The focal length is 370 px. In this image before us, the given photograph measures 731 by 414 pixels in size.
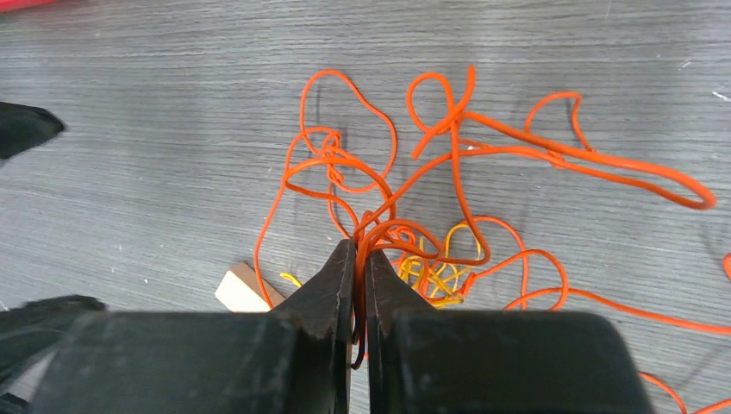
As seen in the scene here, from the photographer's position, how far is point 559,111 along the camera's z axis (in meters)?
0.162

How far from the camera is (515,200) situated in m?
0.176

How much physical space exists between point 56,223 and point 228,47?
22.1 centimetres

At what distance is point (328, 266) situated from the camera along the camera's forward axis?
0.370 ft

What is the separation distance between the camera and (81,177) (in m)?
0.277

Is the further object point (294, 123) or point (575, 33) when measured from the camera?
point (294, 123)

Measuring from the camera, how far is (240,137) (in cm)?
22.1

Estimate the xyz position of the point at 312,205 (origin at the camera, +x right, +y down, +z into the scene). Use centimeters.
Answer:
(-3.2, -0.2, 21.4)

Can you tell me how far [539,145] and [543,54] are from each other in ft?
0.126

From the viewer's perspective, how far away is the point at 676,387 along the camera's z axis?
16.9 centimetres

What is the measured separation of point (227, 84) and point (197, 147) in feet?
0.147

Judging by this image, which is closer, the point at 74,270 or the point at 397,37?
the point at 397,37

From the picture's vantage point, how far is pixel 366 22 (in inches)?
7.16

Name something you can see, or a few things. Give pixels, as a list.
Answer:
- orange cable (552, 157)

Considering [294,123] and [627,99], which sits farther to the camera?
[294,123]

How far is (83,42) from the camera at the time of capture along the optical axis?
0.815ft

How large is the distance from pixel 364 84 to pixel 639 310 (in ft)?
0.549

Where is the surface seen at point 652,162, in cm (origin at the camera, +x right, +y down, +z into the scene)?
(11.9, -1.9, 15.4)
